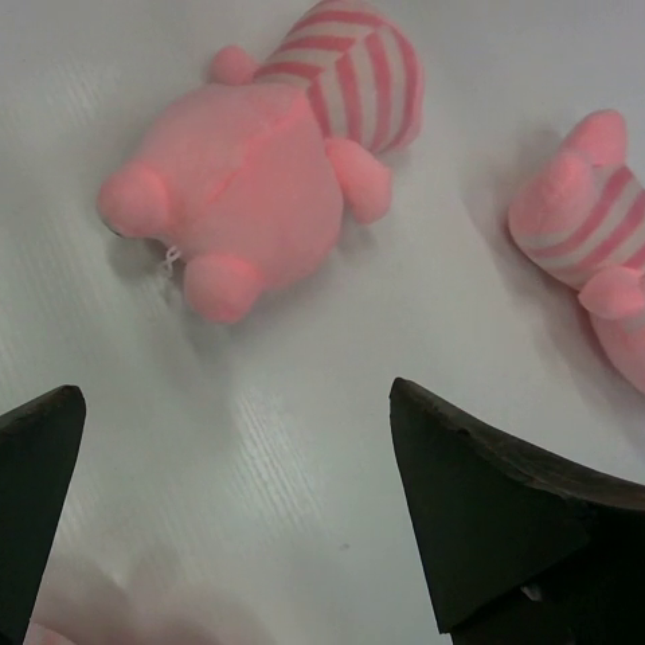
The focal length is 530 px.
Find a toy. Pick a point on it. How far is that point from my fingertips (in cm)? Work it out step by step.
Where the fingertips would meet: pixel (235, 395), depth: about 14.9 cm
Toy: pixel (241, 180), depth: about 25.2 cm
Ahead = object depth - fingertip depth = 25.2 - 14.9 = 10.3 cm
Right of the fingertips: about -0.1 cm
Down from the fingertips: about -8.8 cm
Distance = sqrt(ahead^2 + right^2 + down^2) = sqrt(10.3^2 + (-0.1)^2 + (-8.8)^2) = 13.5 cm
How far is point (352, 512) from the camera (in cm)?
32.4
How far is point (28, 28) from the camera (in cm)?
31.8
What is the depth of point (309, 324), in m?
0.330
